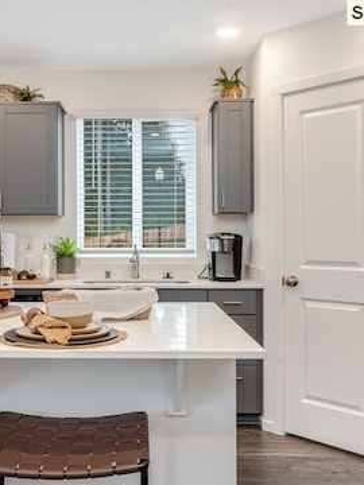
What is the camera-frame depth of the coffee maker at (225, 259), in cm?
376.0
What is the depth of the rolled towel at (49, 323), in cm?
155.0
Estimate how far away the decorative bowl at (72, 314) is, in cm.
159.2
